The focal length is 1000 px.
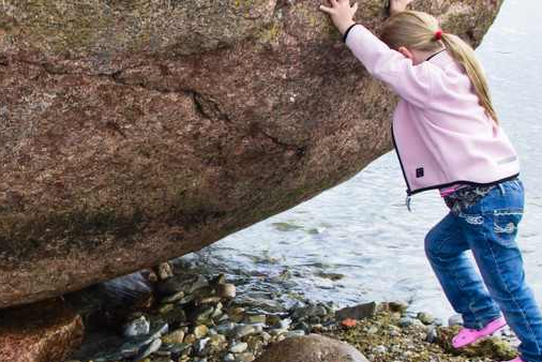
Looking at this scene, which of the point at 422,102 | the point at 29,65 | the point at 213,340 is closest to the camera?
the point at 29,65

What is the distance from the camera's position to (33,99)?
3039 millimetres

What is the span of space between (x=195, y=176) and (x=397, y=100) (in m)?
0.97

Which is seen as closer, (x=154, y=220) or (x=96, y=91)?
(x=96, y=91)

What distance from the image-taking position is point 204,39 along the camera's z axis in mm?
3189

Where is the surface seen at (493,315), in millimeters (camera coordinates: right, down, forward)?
(847, 509, 3975)

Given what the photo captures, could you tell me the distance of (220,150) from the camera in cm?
356

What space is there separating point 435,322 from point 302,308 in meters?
0.59

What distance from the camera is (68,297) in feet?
15.2

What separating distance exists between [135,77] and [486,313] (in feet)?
5.60

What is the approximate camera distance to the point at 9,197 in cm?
322

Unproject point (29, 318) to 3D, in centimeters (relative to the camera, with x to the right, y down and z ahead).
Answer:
(-99, 56, 410)

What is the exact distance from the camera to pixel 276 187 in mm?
3929

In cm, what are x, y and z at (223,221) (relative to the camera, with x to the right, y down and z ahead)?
(-19, 16, 394)

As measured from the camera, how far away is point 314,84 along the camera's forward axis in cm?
361

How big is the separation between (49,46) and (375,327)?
2.05 metres

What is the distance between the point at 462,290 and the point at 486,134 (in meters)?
0.68

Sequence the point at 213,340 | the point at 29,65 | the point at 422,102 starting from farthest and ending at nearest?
the point at 213,340 > the point at 422,102 > the point at 29,65

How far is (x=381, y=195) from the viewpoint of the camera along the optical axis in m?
6.06

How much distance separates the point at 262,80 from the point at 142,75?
18.4 inches

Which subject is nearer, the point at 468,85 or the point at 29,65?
the point at 29,65

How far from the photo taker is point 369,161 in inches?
170

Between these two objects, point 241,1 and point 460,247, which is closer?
point 241,1
